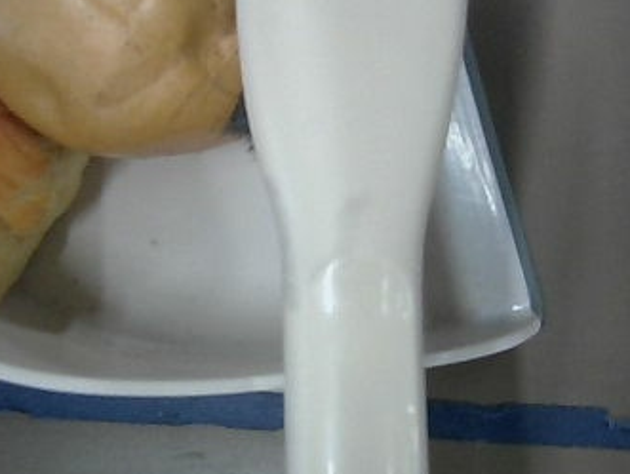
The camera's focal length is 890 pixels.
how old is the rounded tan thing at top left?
can't tell from a photo
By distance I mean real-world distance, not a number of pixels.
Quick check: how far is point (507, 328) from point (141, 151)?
10.0 cm
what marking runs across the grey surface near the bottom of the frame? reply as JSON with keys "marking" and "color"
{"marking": "stripe", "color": "blue"}
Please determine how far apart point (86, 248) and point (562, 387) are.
13.1 cm
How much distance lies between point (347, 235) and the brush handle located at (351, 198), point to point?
0.6 cm
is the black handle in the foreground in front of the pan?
it's in front, but it's white, not black
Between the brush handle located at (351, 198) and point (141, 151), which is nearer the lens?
the brush handle located at (351, 198)
